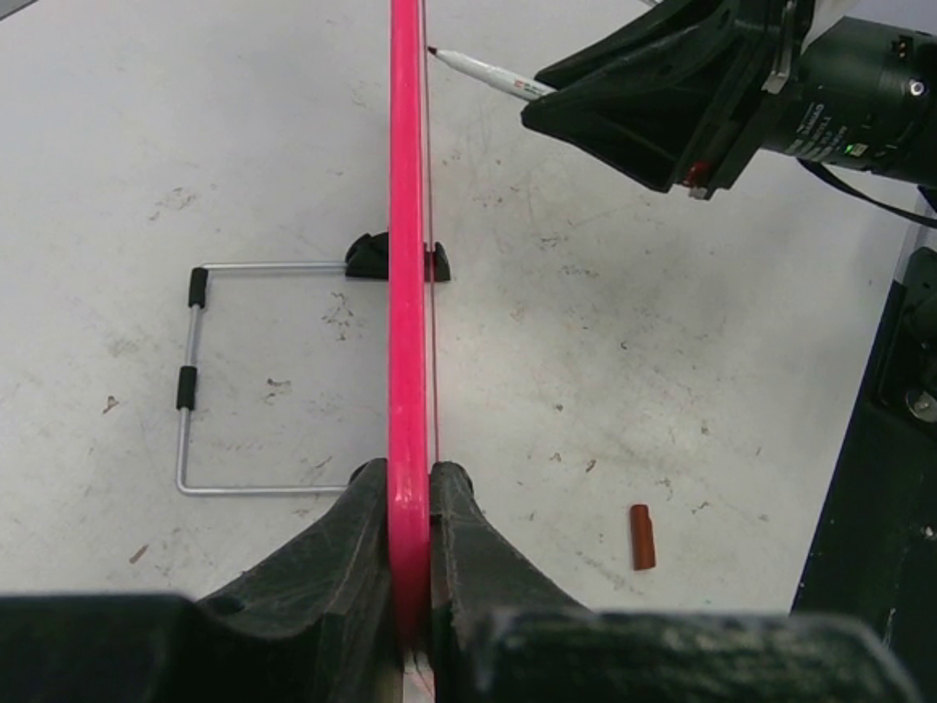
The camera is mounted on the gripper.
What's the sideways correction so the jaws line up with the white marker at (487, 73) in centimetres?
right: 2.5
What's the remaining forward stroke to the white marker at (487, 73) in centimetres? Digits only.
24.8
